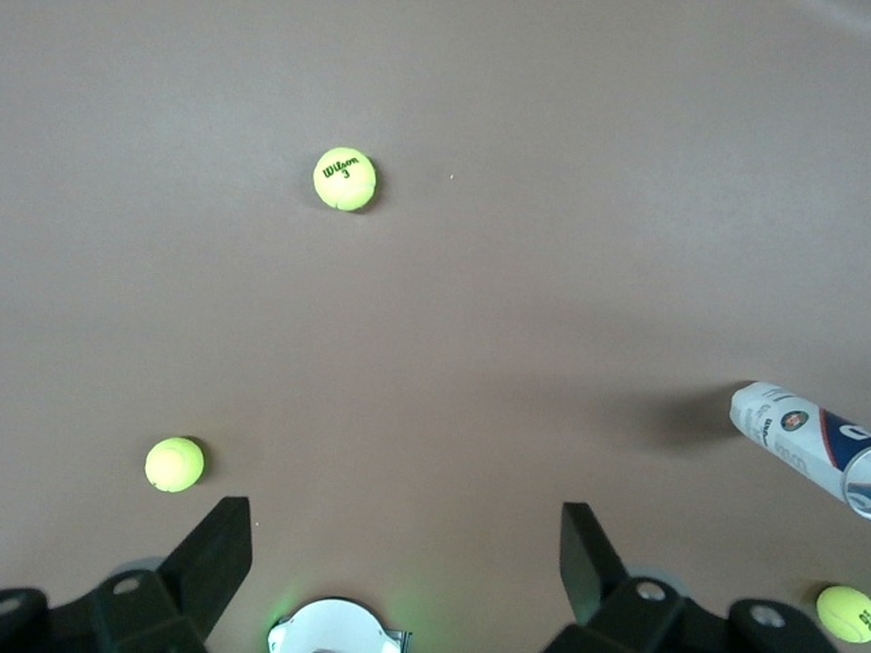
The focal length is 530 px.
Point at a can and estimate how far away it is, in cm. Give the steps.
Position in the image: (814, 441)
Edge pixels: (794, 467), (832, 414)
Size in the image = sqrt((832 - 794)^2 + (467 - 414)^2) = 65 px
Physical size: about 6.7 cm
Distance = focal length * physical size / size in the image = 530 * 6.7 / 65 = 54.6 cm
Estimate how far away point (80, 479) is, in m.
0.710
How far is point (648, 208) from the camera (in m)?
0.634
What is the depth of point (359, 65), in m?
0.603
